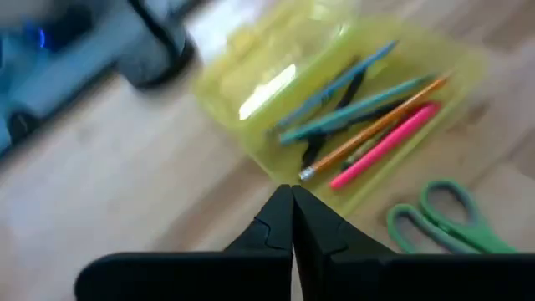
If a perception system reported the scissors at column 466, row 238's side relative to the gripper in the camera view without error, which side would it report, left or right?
right
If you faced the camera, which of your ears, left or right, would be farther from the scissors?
right
